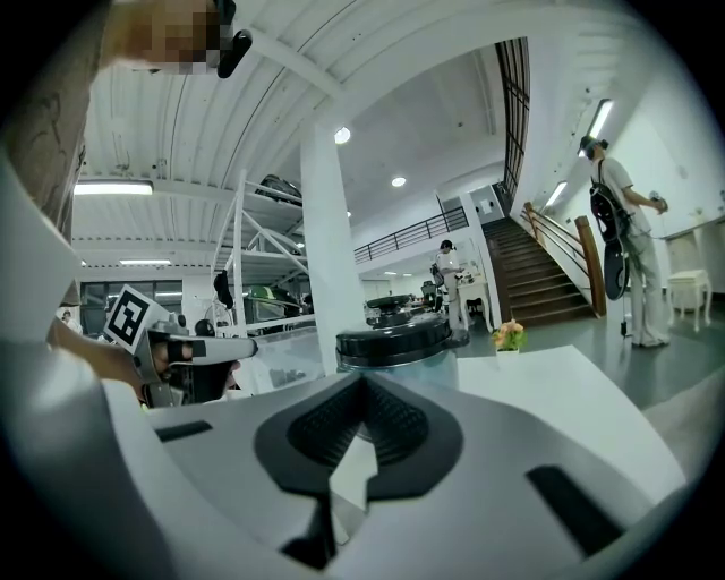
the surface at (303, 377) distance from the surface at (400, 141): 250.6 inches
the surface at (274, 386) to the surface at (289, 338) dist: 12.6 inches
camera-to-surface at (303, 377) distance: 41.2 inches
